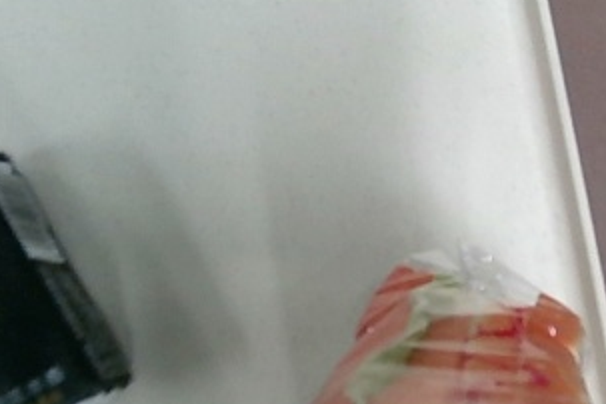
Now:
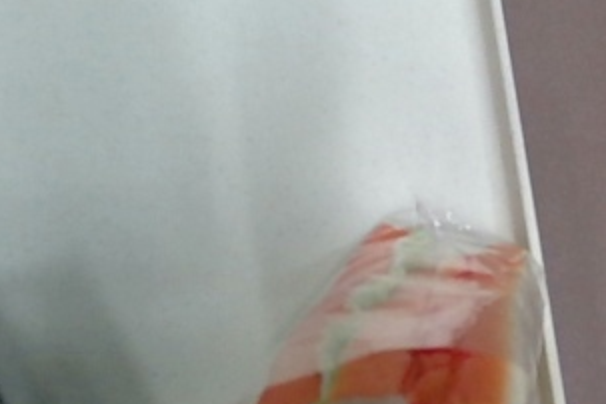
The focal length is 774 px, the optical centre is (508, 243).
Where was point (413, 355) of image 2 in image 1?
moved
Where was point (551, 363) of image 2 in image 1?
[579, 209]
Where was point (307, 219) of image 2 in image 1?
[336, 78]
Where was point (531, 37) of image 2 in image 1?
out of view
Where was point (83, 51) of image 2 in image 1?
out of view
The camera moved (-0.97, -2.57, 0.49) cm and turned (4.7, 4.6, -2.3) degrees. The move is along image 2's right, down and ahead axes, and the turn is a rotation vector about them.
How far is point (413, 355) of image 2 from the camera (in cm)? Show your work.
Match in image 1: it moved, so can't triangulate
Depth ≈ 13.9 cm
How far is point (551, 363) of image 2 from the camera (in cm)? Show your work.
Match in image 1: (579, 209)
Lens distortion: small
Without the rotation = (579, 209) rotated by (-4.7, -4.6, 2.3) degrees = (517, 274)
Disparity in y = 274 - 363 = -89 px
Pixels from centre = 274 - 243 = 31 px
Depth = (focal length · move down - pixels from centre · move ahead) / disparity = (774 · (-2.57) - 31 · 0.49) / (-89) = (-1989.18 - 15.19) / (-89) = -2004.37 / (-89) = 22.5 cm
